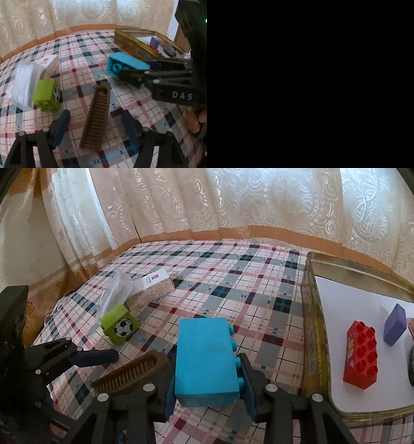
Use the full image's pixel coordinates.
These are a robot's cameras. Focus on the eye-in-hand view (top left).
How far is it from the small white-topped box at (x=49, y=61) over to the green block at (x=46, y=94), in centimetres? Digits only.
8.9
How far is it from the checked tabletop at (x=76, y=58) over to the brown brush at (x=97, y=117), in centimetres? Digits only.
15.3
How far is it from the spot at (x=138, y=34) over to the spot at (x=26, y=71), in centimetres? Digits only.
40.4
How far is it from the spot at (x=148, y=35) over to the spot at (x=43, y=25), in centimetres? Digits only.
47.0
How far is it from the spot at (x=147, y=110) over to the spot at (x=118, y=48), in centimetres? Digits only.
20.2
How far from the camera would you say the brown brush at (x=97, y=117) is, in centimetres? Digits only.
10.6
